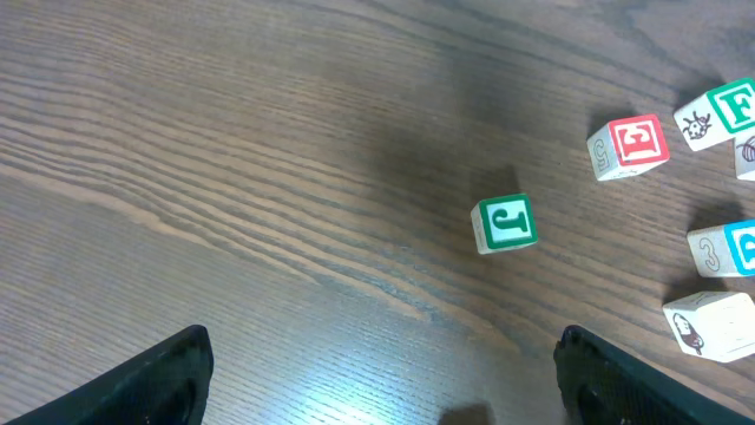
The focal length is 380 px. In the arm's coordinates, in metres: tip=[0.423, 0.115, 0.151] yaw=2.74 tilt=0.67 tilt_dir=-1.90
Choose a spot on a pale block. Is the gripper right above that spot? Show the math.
Pale block: pixel (711, 316)
Spot straight below the gripper: (391, 317)
Error right in the picture: about 0.177 m
Error up in the picture: about 0.002 m
Picture right, in the arm's axes = (cos(yaw), sin(yaw)) = (cos(2.74), sin(2.74)) = (-0.920, 0.391)
Picture up, in the arm's axes = (-sin(yaw), cos(yaw)) = (-0.391, -0.920)
Move = error right * picture right + error up * picture up = 0.177 * (-0.920, 0.391) + 0.002 * (-0.391, -0.920) = (-0.164, 0.067) m
Goal = tip + move = (0.423, 0.115) + (-0.164, 0.067) = (0.259, 0.182) m
Distance to move = sqrt((-0.164)^2 + 0.067^2) = 0.177 m
Lined up (within 0.02 m)? 0.177 >= 0.02, so no
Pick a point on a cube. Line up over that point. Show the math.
Cube: pixel (501, 214)
Spot straight below the gripper: (391, 317)
Error right in the picture: about 0.067 m
Error up in the picture: about 0.061 m
Picture right, in the arm's axes = (cos(yaw), sin(yaw)) = (cos(2.74), sin(2.74)) = (-0.920, 0.391)
Picture up, in the arm's axes = (-sin(yaw), cos(yaw)) = (-0.391, -0.920)
Move = error right * picture right + error up * picture up = 0.067 * (-0.920, 0.391) + 0.061 * (-0.391, -0.920) = (-0.085, -0.030) m
Goal = tip + move = (0.423, 0.115) + (-0.085, -0.030) = (0.338, 0.085) m
Distance to move = sqrt((-0.085)^2 + (-0.030)^2) = 0.090 m
Lined up before moving (within 0.02 m)? 0.090 >= 0.02, so no
